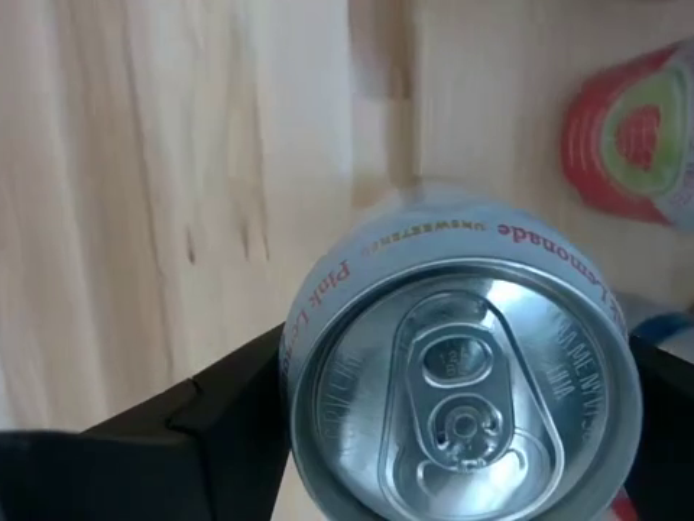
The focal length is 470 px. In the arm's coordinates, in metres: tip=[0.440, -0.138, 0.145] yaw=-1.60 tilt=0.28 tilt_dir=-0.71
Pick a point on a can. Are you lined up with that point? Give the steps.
Can: at (461, 382)
Spot straight below the gripper: (446, 342)
Offset right in the picture ≈ -0.007 m, after correcting for the viewing angle (in raw pixels, the point is right of the landing spot)
Offset up in the picture ≈ 0.003 m
Picture right, in the arm's axes = (cos(yaw), sin(yaw)) = (cos(-1.60), sin(-1.60)) = (-0.029, -1.000)
Picture up, in the arm's axes = (-sin(yaw), cos(yaw)) = (1.000, -0.029)
Move = offset right · picture right + offset up · picture up = -0.007 · (-0.029, -1.000) + 0.003 · (1.000, -0.029) = (0.003, 0.007) m
New position = tip + move = (0.440, -0.138) + (0.003, 0.007) = (0.443, -0.131) m
Distance to move = √(0.003² + 0.007²) = 0.008 m
Lined up (within 0.02 m)? 0.008 < 0.02, so yes
